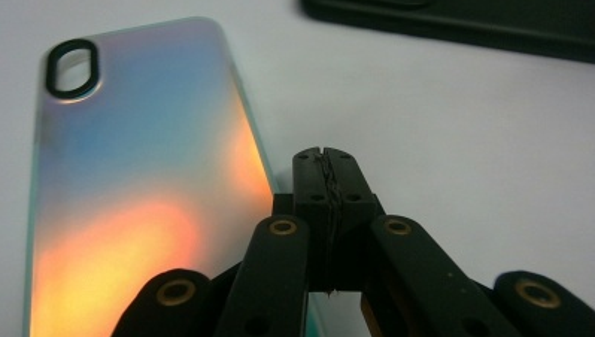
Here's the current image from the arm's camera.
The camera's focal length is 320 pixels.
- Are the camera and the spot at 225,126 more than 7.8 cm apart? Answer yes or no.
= yes
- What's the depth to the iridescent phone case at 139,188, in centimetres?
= 9.9
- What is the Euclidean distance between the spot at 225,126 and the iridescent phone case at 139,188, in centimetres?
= 3.5
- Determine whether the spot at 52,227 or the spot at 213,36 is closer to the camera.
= spot at 52,227
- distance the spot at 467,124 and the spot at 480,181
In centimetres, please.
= 2.6
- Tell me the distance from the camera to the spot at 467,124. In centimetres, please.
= 13.5
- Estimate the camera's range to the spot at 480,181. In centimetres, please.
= 12.3
